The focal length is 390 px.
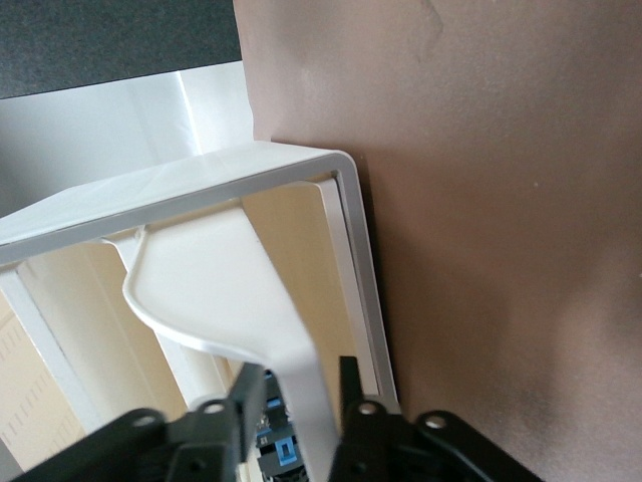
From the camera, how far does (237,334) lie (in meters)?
0.135

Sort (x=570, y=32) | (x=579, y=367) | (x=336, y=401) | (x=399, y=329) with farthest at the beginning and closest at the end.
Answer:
(x=336, y=401)
(x=399, y=329)
(x=579, y=367)
(x=570, y=32)

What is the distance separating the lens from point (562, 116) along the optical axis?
0.116m

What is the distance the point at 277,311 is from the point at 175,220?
140mm

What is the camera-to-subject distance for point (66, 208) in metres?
0.296

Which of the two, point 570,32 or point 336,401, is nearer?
point 570,32

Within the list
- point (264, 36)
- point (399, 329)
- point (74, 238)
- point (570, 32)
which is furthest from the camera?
point (264, 36)

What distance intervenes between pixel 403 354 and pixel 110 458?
0.771 ft

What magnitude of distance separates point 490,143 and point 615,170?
0.050m

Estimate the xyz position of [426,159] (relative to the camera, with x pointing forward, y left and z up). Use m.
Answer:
(0.194, -0.051, 0.043)

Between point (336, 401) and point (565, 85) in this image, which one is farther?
point (336, 401)

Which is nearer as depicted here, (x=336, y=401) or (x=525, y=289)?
(x=525, y=289)

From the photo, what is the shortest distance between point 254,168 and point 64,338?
0.170 meters

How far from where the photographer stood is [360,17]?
0.717ft

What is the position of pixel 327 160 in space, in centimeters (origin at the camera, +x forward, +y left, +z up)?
(25.3, -0.2, 5.5)

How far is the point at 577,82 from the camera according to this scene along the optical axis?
10.9 centimetres

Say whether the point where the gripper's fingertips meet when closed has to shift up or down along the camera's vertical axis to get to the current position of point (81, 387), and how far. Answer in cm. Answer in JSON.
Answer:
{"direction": "down", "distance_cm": 3.5}

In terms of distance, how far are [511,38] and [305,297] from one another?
0.817 ft

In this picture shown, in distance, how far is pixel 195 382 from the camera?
0.268m

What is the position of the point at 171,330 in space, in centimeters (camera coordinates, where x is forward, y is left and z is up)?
(14.1, 5.6, -3.1)

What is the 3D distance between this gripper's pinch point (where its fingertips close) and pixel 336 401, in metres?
0.176

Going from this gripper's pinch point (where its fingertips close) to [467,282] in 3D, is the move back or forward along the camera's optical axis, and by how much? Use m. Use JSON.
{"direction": "forward", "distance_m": 0.024}

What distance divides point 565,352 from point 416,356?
0.143 m

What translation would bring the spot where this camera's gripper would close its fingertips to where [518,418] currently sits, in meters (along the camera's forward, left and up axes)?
(0.014, -0.100, -0.018)

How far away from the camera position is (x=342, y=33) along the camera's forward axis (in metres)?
0.247

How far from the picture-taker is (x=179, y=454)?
92 mm

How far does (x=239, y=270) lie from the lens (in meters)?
0.178
